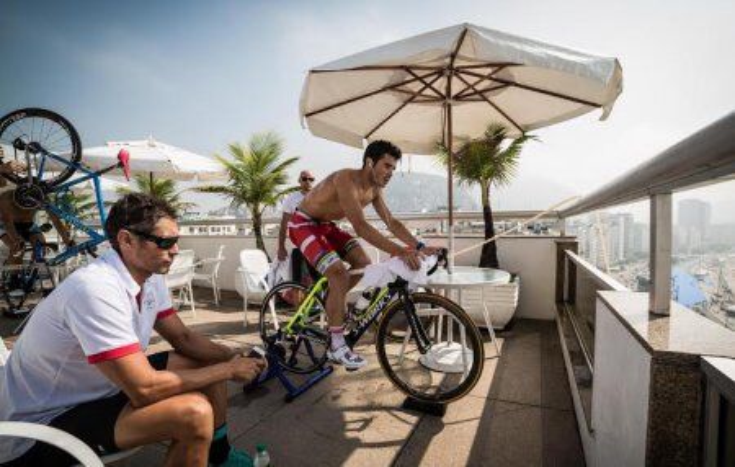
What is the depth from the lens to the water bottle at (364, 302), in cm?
338.1
